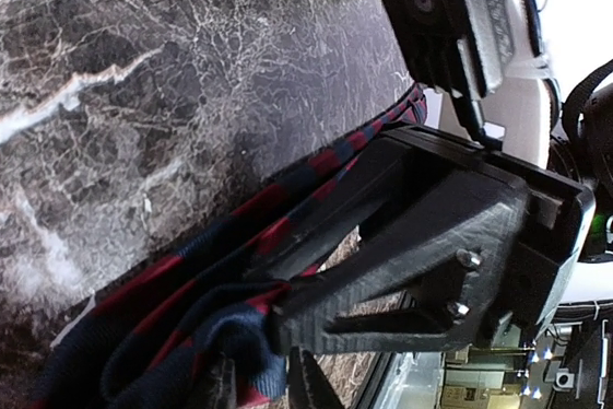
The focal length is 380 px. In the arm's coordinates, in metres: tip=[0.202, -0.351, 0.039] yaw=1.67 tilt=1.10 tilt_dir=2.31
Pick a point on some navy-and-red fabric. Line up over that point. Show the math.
Navy-and-red fabric: at (124, 370)
Where the gripper would land: (262, 367)
Gap right in the image ≈ -0.030 m
Gap up in the image ≈ 0.004 m
Image right, in the arm's axes = (cos(yaw), sin(yaw)) = (cos(1.67), sin(1.67)) = (-0.099, 0.995)
Image up, in the arm's axes = (-sin(yaw), cos(yaw)) = (-0.995, -0.099)
Move = gap right × image right + gap up × image up = -0.030 × (-0.099, 0.995) + 0.004 × (-0.995, -0.099) = (-0.001, -0.030) m
Target = tip + move = (0.202, -0.351) + (-0.001, -0.030) = (0.201, -0.381) m
Length of the move = √((-0.001)² + (-0.030)²) = 0.030 m
Lined up already (within 0.02 m)? 0.030 ≥ 0.02, so no
